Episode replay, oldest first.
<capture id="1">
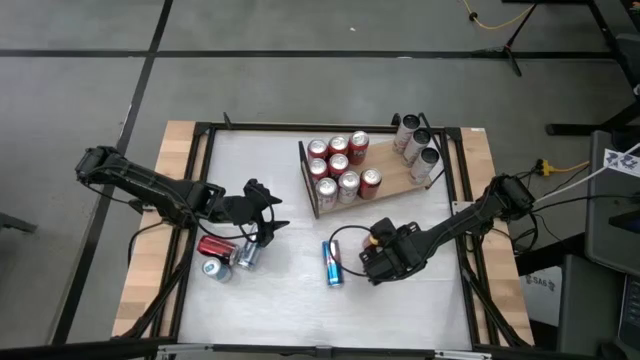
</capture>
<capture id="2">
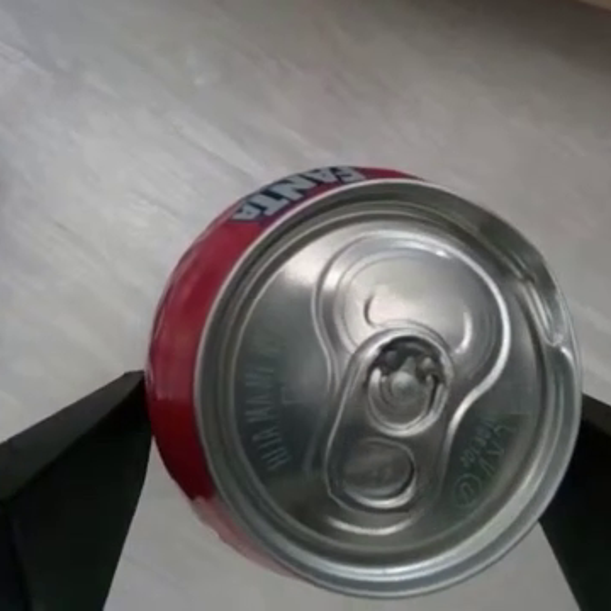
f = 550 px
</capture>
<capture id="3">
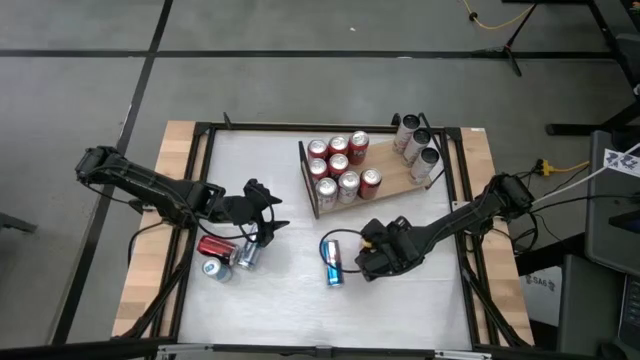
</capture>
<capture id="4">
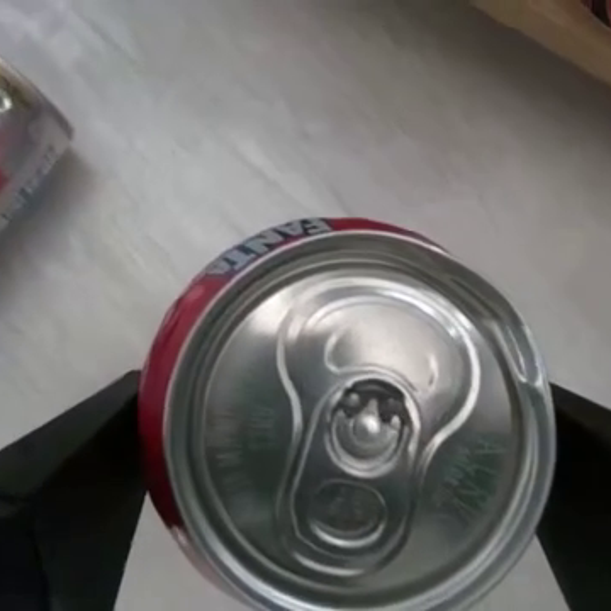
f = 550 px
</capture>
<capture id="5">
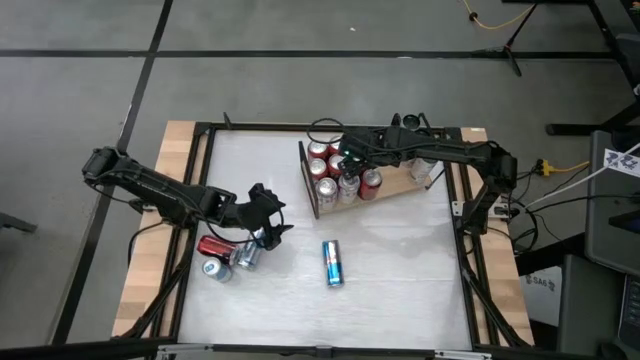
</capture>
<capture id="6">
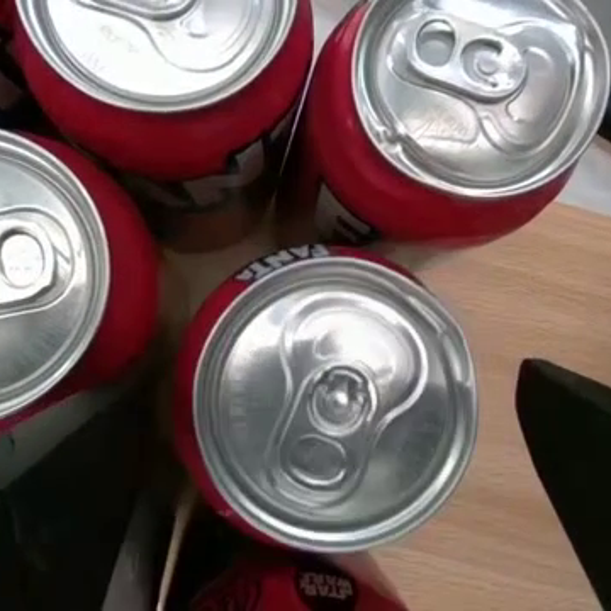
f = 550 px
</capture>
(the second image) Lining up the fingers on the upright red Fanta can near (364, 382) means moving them 1 millimeter right and 19 millimeters up.
